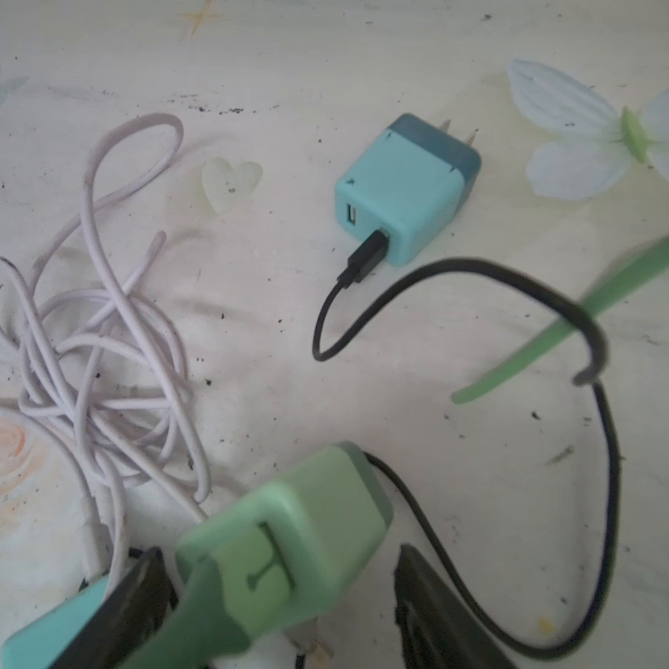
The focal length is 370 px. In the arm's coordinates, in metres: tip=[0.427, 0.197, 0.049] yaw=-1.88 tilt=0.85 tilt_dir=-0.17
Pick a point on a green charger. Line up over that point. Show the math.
Green charger: pixel (294, 521)
Going straight down, the gripper lands at: (275, 568)
Gap right in the image ≈ 0.007 m
Gap up in the image ≈ 0.011 m
Image right, in the arm's axes = (cos(yaw), sin(yaw)) = (cos(-1.88), sin(-1.88)) = (-0.304, -0.953)
Image up, in the arm's axes = (-sin(yaw), cos(yaw)) = (0.953, -0.304)
Move = gap right × image right + gap up × image up = 0.007 × (-0.304, -0.953) + 0.011 × (0.953, -0.304) = (0.008, -0.010) m
Target = tip + move = (0.427, 0.197) + (0.008, -0.010) = (0.435, 0.187) m
Distance to move = √(0.008² + (-0.010)²) = 0.013 m
Lined up to begin with (within 0.02 m)? 0.013 < 0.02, so yes
